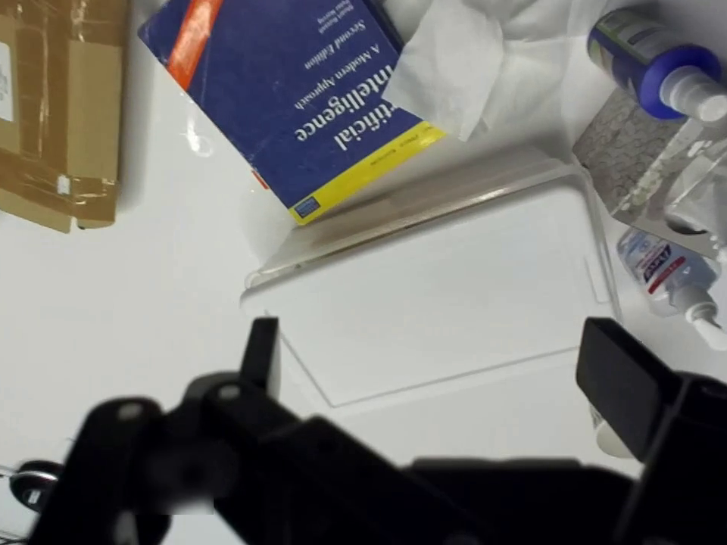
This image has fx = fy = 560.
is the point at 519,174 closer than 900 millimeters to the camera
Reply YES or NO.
YES
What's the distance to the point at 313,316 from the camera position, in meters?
0.553 meters
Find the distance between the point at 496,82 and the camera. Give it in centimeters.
52.0 centimeters
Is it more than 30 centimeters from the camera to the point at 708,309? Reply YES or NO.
YES
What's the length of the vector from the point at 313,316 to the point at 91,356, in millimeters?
408 millimeters
